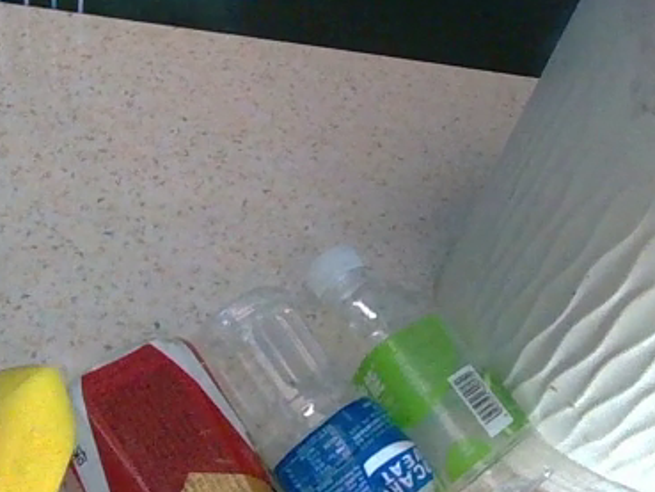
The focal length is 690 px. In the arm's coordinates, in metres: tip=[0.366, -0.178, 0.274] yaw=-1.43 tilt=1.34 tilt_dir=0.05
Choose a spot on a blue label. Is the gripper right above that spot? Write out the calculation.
Blue label: pixel (354, 469)
Spot straight below the gripper: below the picture
Error right in the picture: about 0.049 m
Error up in the picture: about 0.082 m
Picture right, in the arm's axes = (cos(yaw), sin(yaw)) = (cos(-1.43), sin(-1.43)) = (0.140, -0.990)
Picture up, in the arm's axes = (-sin(yaw), cos(yaw)) = (0.990, 0.140)
Move = error right * picture right + error up * picture up = 0.049 * (0.140, -0.990) + 0.082 * (0.990, 0.140) = (0.088, -0.037) m
New position = tip + move = (0.366, -0.178) + (0.088, -0.037) = (0.454, -0.215) m
Length of the move = sqrt(0.088^2 + (-0.037)^2) = 0.095 m
Lined up (within 0.02 m)? 0.095 >= 0.02, so no
